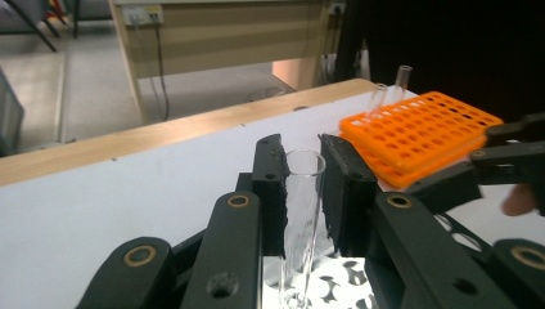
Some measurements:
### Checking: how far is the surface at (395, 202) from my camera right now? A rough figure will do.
The surface at (395, 202) sits about 3in away.

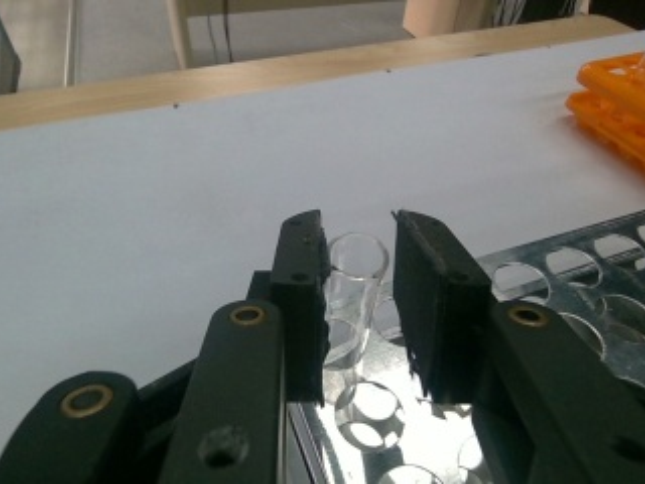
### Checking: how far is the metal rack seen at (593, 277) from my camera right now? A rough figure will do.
The metal rack seen at (593, 277) sits about 6in away.

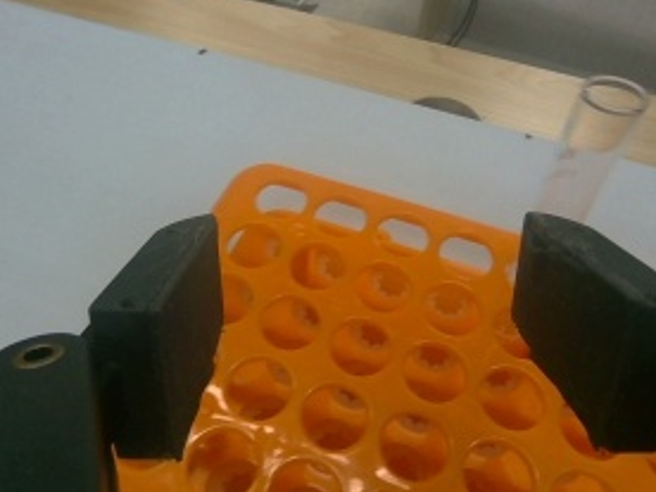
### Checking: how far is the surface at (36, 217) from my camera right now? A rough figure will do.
The surface at (36, 217) sits about 9in away.

